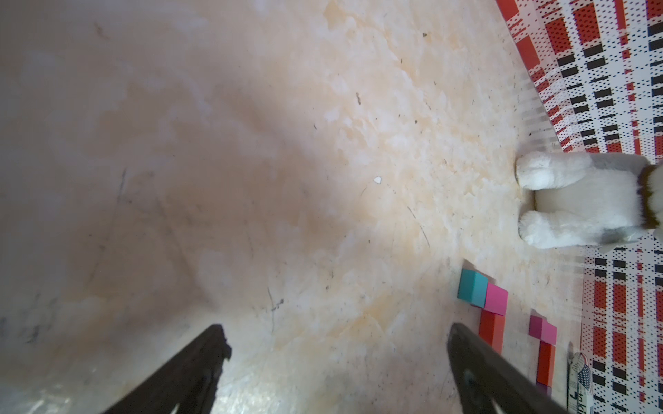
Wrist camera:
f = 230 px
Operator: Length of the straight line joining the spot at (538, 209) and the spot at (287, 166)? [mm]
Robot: 436 millimetres
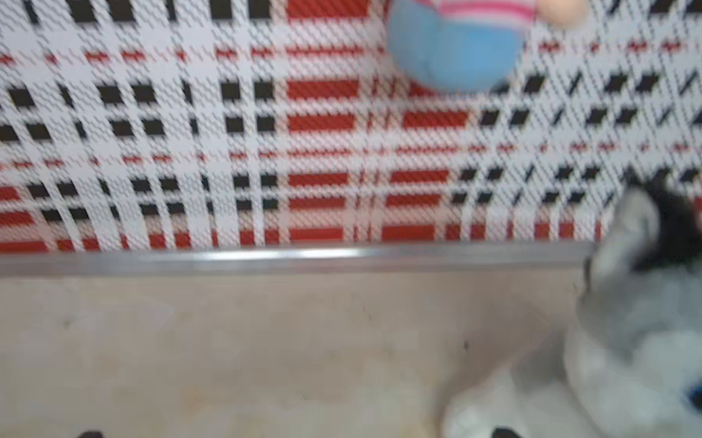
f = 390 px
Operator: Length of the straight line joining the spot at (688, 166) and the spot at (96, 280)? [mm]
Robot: 664 millimetres
